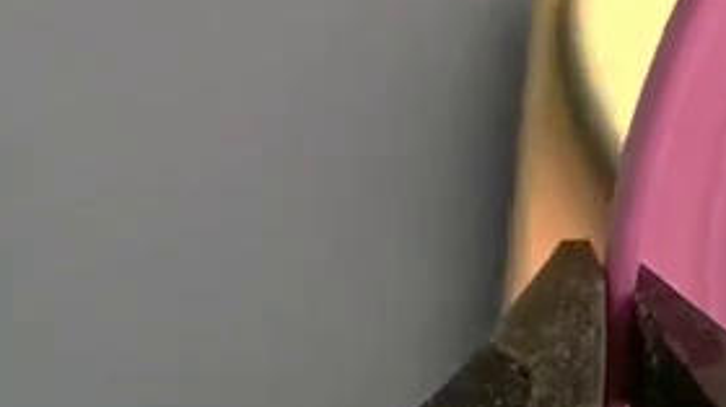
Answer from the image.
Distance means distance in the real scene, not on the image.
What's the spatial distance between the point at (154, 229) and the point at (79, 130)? That's roughly 4.3 cm.
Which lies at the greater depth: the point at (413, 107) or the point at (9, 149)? That's the point at (413, 107).
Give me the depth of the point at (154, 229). Its depth is about 31.0 cm.
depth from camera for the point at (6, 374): That's 27.7 cm.
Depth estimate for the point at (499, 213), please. It's roughly 37.3 cm from the lens.
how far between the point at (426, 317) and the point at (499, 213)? About 6.3 cm.
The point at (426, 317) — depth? Roughly 34.0 cm from the viewpoint.
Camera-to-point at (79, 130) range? 31.2 cm, roughly.
